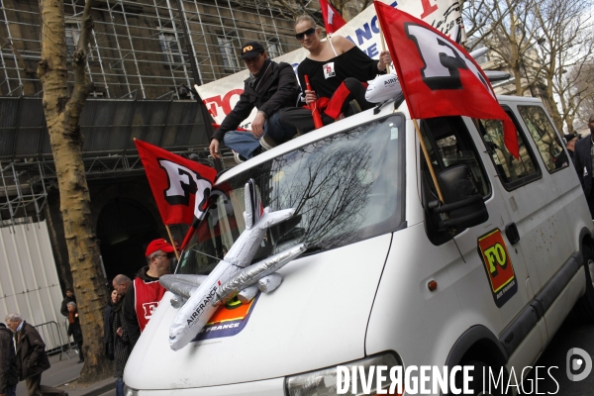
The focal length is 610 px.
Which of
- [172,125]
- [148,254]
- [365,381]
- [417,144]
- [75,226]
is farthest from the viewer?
[172,125]

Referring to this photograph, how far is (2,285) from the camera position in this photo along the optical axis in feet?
47.9

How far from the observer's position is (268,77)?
505 cm

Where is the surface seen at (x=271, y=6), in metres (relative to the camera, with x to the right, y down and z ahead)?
(-1.03, -7.78, 24.91)

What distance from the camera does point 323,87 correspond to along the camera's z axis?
5070mm

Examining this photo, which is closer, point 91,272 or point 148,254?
point 148,254

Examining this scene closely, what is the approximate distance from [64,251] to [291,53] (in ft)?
36.7

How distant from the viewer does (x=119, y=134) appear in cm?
1844

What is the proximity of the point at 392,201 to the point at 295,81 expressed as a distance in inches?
85.4

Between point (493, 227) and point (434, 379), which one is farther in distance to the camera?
point (493, 227)

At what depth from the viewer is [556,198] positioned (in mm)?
4773

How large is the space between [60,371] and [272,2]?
11736 millimetres

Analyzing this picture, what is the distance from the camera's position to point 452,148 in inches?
144

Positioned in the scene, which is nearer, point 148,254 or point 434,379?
point 434,379

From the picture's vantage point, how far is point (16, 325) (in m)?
9.11

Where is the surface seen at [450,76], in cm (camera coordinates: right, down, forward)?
(88, -70, 352)

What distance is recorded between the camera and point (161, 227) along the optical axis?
20797mm

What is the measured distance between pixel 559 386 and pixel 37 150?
1545 centimetres

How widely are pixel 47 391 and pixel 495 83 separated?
7442mm

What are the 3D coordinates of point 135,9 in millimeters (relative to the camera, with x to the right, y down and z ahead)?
(-5647, -6580, 21391)

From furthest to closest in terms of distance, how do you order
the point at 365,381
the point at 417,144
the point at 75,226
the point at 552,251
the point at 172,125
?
1. the point at 172,125
2. the point at 75,226
3. the point at 552,251
4. the point at 417,144
5. the point at 365,381

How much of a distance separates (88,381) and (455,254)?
877cm

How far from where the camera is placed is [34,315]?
1509 cm
